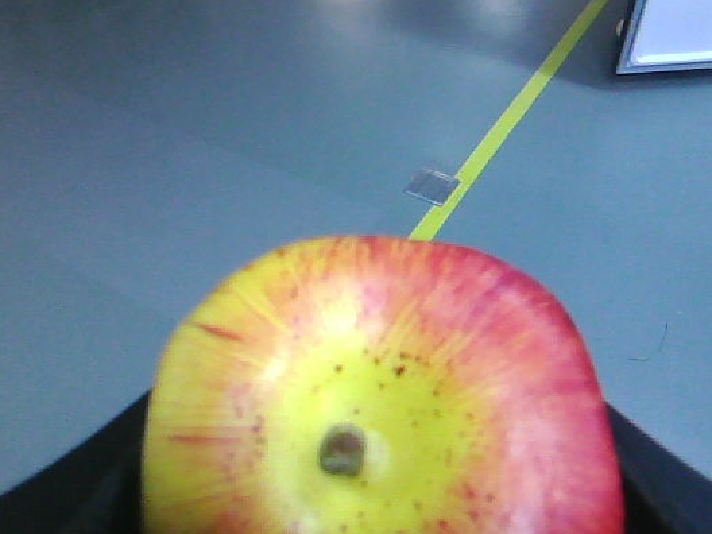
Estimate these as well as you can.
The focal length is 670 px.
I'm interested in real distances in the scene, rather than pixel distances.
Going straight from pixel (x=589, y=37) to pixel (x=697, y=188) covers 2.6 ft.
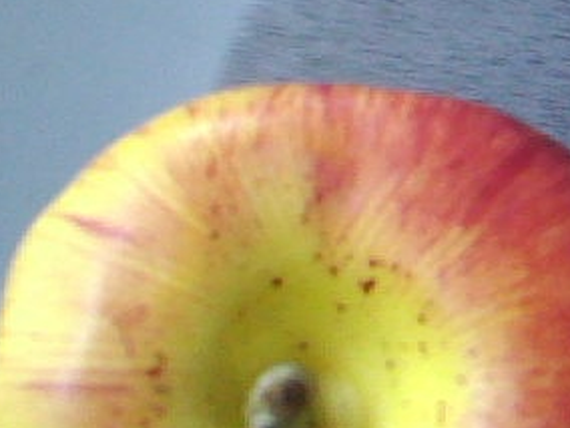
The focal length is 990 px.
Going straight from pixel (x=532, y=51) to pixel (x=478, y=149) covers 1.4 ft.
